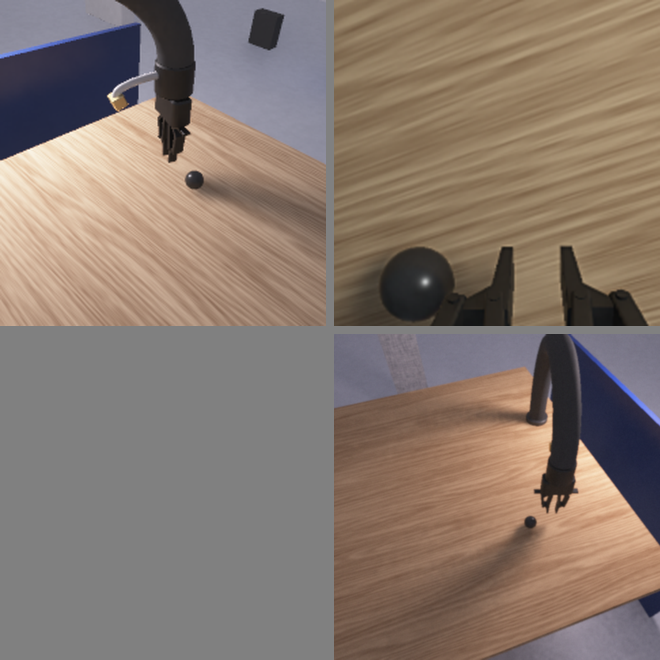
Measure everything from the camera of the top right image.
Distance of the ball at x=416, y=283 from the lens? 19.1 cm
How far is the spot at x=518, y=146 from where the picture was taken? 19.6 cm
How far off is the ball at x=416, y=283 from the spot at x=541, y=129? 9.9 cm
What's the z-distance of the spot at x=541, y=129 from the camera? 19.1 cm
Could you estimate how far the spot at x=450, y=282 is from the camera? 20.4 cm
What distance is the spot at x=433, y=222 from the camera at? 21.8 cm
